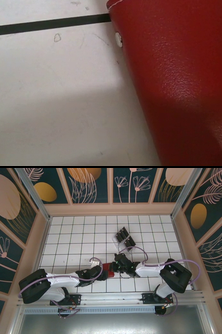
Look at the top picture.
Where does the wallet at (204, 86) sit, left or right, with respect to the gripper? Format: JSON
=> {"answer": "right"}
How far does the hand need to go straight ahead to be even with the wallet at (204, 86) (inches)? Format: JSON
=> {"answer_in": 0.7}
